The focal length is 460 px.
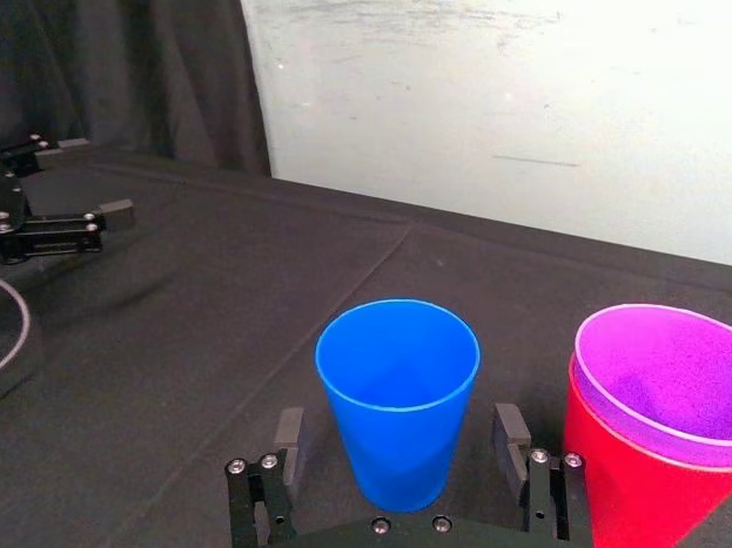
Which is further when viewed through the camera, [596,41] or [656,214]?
[656,214]

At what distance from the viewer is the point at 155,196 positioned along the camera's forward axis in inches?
21.18

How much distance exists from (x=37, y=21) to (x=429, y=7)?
52.8cm

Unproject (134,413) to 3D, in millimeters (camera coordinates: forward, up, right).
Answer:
(268, -82, -135)

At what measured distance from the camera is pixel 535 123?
655 millimetres

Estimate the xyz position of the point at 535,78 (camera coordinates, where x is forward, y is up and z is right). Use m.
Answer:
(0.626, 0.267, 0.230)

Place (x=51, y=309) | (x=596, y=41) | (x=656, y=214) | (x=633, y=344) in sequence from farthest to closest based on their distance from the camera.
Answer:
(x=656, y=214), (x=596, y=41), (x=51, y=309), (x=633, y=344)

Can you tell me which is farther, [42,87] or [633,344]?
[42,87]

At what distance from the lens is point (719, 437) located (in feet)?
0.543

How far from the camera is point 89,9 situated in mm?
655

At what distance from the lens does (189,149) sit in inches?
33.17

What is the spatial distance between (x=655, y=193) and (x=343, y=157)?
1.645 ft

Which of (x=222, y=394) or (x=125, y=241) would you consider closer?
(x=222, y=394)

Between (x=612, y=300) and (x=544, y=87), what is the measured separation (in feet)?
1.342

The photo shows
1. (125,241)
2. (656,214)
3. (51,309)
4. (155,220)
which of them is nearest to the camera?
(51,309)

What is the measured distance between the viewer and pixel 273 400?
270mm

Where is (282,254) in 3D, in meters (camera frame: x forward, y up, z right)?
(0.411, 0.018, -0.074)

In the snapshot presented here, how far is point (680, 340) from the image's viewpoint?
0.579ft

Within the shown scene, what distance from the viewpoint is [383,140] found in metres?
0.792

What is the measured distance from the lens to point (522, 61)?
625 mm

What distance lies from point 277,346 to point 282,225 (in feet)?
0.583

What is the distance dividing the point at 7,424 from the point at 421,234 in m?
0.328

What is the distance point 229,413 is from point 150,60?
2.286 ft
